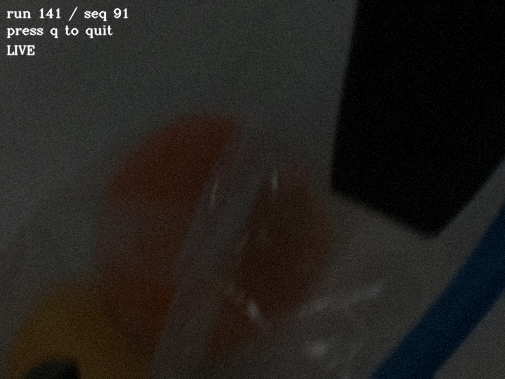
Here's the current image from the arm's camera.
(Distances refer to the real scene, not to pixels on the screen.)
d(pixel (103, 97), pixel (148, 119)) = 29 millimetres
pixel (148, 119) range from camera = 304 millimetres
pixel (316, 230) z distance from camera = 242 millimetres
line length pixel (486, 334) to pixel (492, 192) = 43 millimetres
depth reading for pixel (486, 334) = 206 millimetres
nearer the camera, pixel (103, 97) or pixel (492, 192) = pixel (492, 192)
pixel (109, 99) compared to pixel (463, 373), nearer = pixel (463, 373)
